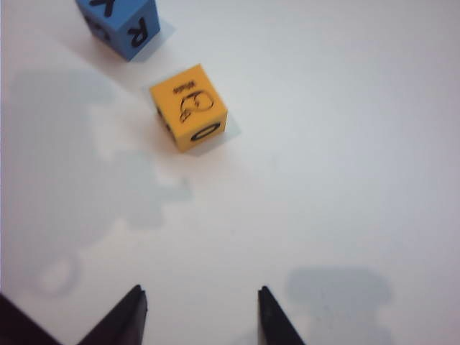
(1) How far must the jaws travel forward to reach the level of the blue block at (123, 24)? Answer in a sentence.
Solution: The approach depth from the fingertips to the blue block at (123, 24) is about 9.8 inches.
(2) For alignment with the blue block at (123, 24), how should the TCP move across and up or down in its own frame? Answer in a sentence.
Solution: In the gripper's own frame, pointing the fingers straight at the blue block at (123, 24) calls for a shift of 3.7 inches to the left and 1.6 inches up.
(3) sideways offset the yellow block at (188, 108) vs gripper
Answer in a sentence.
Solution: Laterally, the yellow block at (188, 108) lies away from the gripper tips by 1.3 inches to the left.
